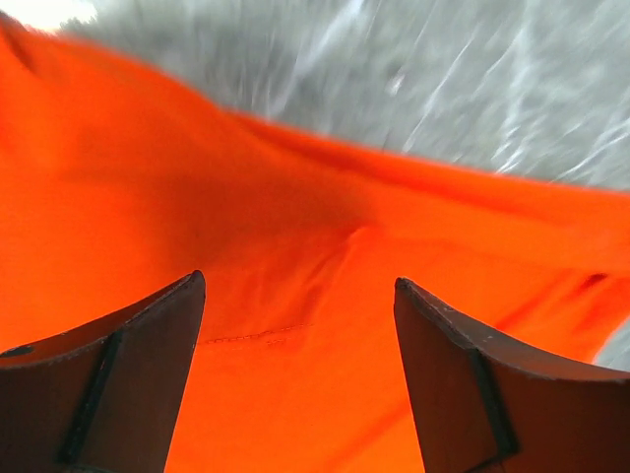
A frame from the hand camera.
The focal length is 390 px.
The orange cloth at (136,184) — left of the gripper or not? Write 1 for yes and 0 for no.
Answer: 1
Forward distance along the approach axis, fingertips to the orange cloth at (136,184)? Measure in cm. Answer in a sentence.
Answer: The gripper's remaining advance to be level with the orange cloth at (136,184) is 3.9 centimetres.
